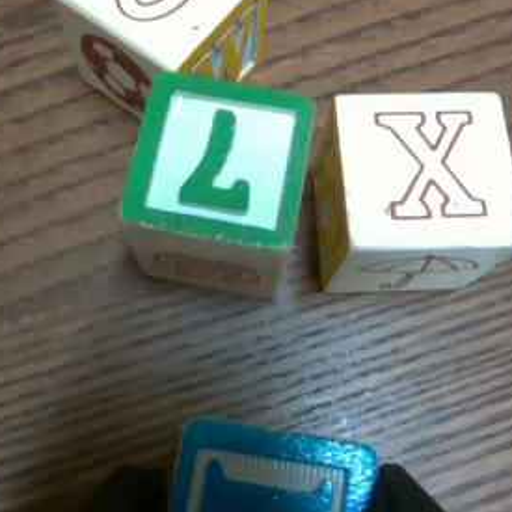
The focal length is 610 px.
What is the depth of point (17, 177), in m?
0.137
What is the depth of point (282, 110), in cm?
10.8
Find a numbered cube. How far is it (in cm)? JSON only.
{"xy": [161, 6], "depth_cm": 11.5}
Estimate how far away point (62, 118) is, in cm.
14.2
